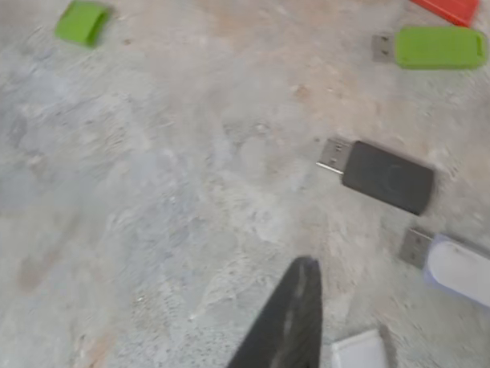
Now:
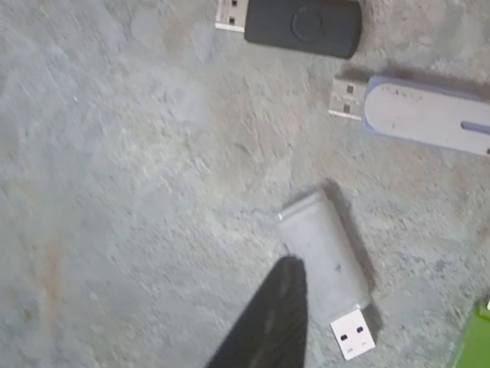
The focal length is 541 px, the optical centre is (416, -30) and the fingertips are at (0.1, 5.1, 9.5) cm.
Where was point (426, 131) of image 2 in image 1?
[476, 290]
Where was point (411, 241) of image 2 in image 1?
out of view
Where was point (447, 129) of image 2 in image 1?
out of view
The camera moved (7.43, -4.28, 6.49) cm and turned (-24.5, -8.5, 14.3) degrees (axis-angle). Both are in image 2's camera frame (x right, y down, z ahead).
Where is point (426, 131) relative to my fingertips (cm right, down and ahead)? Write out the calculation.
Match in image 1: (476, 290)
Lens distortion: small
With the camera's turn undone = (476, 290) rotated by (24.5, 8.5, -14.3) degrees = (589, 4)
Disparity in x = 589 - 426 = 163 px
Pixels from centre = 589 - 416 = 173 px
Depth = (focal length * move right - pixels from centre * move ahead) / disparity = (541 * 7.43 - 173 * 6.49) / 163 = (4019.63 - 1122.77) / 163 = 2896.86 / 163 = 17.8 cm
Right of the camera ~ 0.3 cm
Down from the camera ~ 4.9 cm
From the fingertips = (right, down, depth) - fingertips = (0.3, 4.9, 17.8) - (0.1, 5.1, 9.5) = (0.2, -0.2, 8.3) cm
Between the fingers? no
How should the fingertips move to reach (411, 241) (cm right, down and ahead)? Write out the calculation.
Match in image 1: out of view, so can't triangulate
Estimated depth ~ 18.9 cm
Right of the camera ~ -0.1 cm
Down from the camera ~ 8.8 cm
From the fingertips = (right, down, depth) - fingertips = (-0.1, 8.8, 18.9) - (0.1, 5.1, 9.5) = (-0.2, 3.7, 9.4) cm
Between the fingers? no
